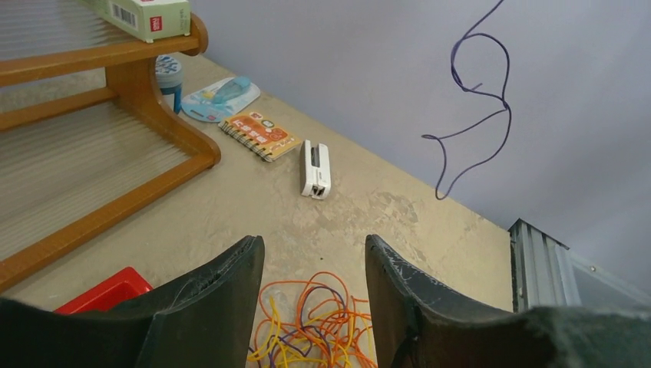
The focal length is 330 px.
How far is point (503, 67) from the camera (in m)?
0.487
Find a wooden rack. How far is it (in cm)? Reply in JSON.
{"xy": [111, 122], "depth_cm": 42.8}
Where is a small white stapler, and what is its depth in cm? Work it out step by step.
Position in the image: (315, 159)
Endpoints: (300, 169), (329, 169)
Size in the image = 329 - 300 = 29 px
Real size ~ 4.2 cm
Depth = focal length * real size / size in the image = 330 * 4.2 / 29 = 47.8 cm
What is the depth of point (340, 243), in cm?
42.2
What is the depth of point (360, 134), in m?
0.631
